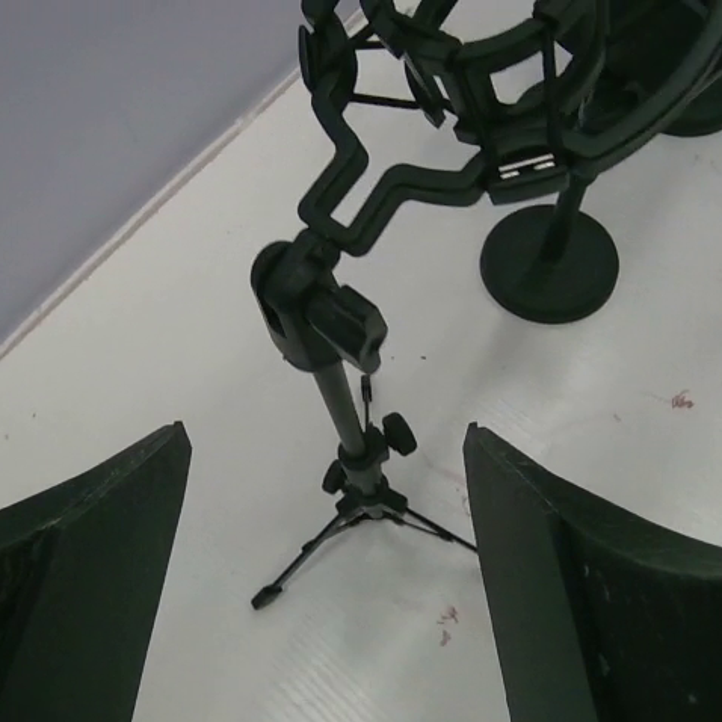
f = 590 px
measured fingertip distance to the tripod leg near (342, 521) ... 258 millimeters
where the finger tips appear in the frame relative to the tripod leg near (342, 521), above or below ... above
